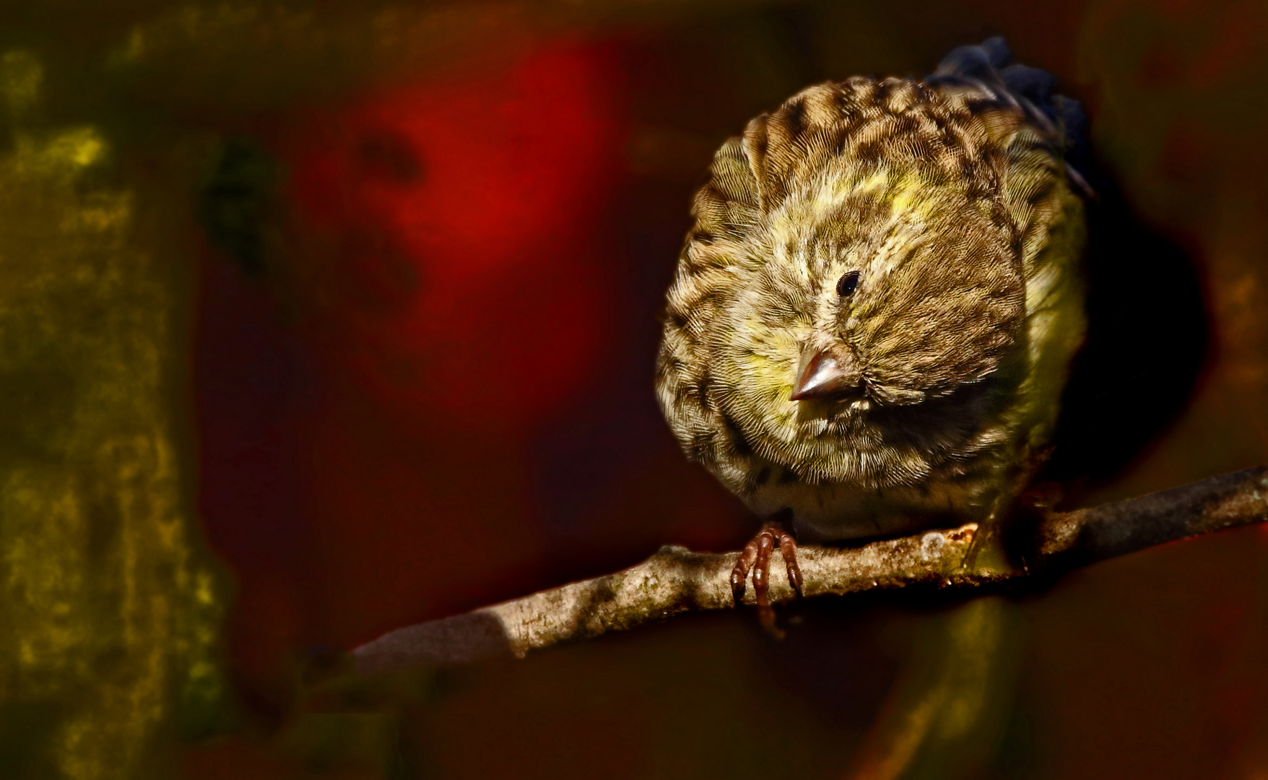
### What is the depth value of the bird at [884, 307]? Round it.
18 cm

### how far away is pixel [1151, 649] from the camera in this shot
Round it.
14 cm

### Give the depth of pixel [412, 230] relative to the camera. Round it.
14 cm

### Tell me the distance from the viewpoint to pixel [276, 77]. Round it.
14 cm

### Measure how far the bird at [884, 307] and pixel [276, 77] are from each other. Round it.
8 cm

